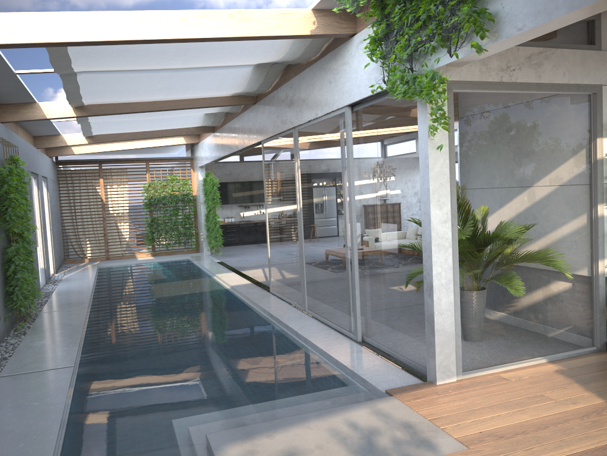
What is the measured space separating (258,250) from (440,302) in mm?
12682

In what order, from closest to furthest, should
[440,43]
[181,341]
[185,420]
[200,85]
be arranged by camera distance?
[440,43] < [185,420] < [181,341] < [200,85]

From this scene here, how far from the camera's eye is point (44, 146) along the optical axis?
12222 millimetres

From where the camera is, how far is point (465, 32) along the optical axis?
373 cm

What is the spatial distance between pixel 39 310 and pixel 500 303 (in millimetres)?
7004

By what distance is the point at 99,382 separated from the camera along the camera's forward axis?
544cm

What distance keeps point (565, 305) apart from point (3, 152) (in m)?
7.93

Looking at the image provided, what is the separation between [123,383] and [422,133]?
382 centimetres

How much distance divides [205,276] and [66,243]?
289 inches

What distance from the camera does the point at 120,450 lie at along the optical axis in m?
3.91

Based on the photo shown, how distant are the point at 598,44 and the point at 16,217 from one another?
25.1 ft

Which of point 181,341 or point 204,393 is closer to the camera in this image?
point 204,393

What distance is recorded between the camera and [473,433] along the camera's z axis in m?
3.70

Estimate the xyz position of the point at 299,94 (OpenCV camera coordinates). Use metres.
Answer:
(-0.05, -1.87, 7.37)

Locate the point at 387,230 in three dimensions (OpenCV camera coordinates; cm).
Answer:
(88, 2, 547)

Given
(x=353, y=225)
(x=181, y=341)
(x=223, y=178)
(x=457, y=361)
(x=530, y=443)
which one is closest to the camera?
(x=530, y=443)

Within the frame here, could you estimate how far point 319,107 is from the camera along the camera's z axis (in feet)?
22.1

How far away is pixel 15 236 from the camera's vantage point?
753 centimetres

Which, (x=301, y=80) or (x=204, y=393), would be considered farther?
(x=301, y=80)

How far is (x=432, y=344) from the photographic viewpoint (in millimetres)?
4663

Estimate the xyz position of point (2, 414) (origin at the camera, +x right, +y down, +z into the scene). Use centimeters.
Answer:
(-259, 160, 451)

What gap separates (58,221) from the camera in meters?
15.2

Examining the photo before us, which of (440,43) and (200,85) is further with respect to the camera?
(200,85)
